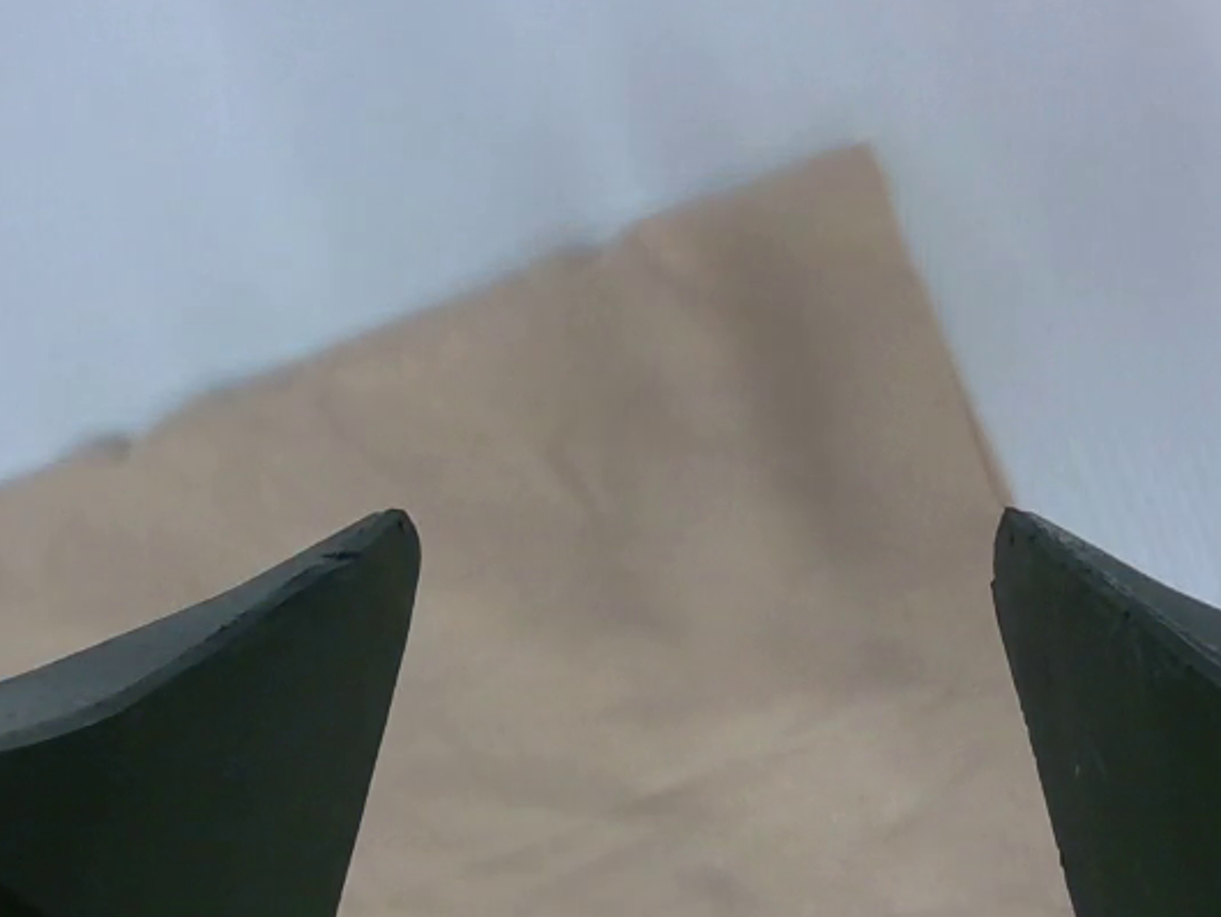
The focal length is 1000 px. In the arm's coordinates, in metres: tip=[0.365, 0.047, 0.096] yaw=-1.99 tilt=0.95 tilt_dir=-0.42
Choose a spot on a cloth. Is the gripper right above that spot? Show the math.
Cloth: pixel (706, 772)
Where the gripper would land: (707, 515)
Offset right in the image: about 0.000 m
Offset up in the image: about -0.059 m
Image right, in the arm's axes = (cos(yaw), sin(yaw)) = (cos(-1.99), sin(-1.99)) = (-0.407, -0.913)
Image up, in the arm's axes = (-sin(yaw), cos(yaw)) = (0.913, -0.407)
Move = offset right * image right + offset up * image up = 0.000 * (-0.407, -0.913) + (-0.059) * (0.913, -0.407) = (-0.054, 0.024) m
New position = tip + move = (0.365, 0.047) + (-0.054, 0.024) = (0.311, 0.071) m
Distance to move = sqrt((-0.054)^2 + 0.024^2) = 0.059 m
Lined up (within 0.02 m)? 0.059 >= 0.02, so no
